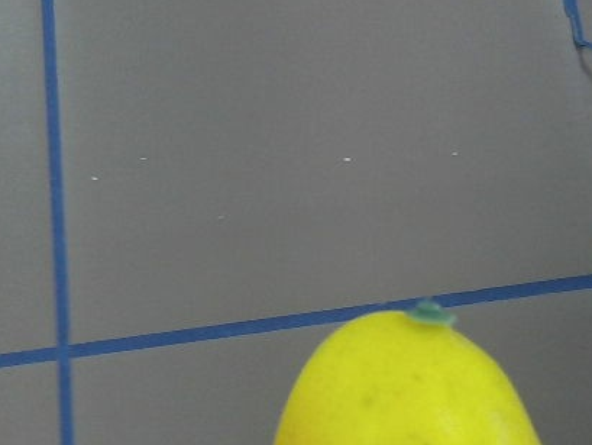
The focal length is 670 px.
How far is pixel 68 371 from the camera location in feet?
1.64

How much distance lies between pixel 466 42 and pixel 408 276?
0.18 meters

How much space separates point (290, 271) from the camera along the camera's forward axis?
490mm

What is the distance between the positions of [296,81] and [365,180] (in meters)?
0.09

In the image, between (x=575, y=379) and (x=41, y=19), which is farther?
(x=41, y=19)

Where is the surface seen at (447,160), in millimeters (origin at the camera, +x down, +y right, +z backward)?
(-46, 111, -489)

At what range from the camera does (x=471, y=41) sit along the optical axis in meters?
0.50

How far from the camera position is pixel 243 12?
1.756ft

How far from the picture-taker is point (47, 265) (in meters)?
0.52

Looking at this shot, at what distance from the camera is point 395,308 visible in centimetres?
47.4

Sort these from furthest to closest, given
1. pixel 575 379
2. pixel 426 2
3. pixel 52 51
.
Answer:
pixel 52 51, pixel 426 2, pixel 575 379

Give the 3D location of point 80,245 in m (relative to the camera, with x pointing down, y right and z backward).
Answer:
(0.018, -0.160, -0.518)

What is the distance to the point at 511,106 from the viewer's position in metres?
0.49

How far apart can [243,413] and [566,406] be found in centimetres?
22.5

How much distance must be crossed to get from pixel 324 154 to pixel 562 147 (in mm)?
173

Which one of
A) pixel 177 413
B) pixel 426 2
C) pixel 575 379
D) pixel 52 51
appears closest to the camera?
pixel 575 379

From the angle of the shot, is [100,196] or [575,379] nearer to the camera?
[575,379]

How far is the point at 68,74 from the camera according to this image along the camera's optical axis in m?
0.55

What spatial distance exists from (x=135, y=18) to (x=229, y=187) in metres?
0.16

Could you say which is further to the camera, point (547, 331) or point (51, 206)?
point (51, 206)

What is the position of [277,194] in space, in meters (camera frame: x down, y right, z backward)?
(-0.020, -0.014, -0.503)

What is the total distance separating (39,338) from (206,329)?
0.406 feet

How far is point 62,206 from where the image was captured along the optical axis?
526mm
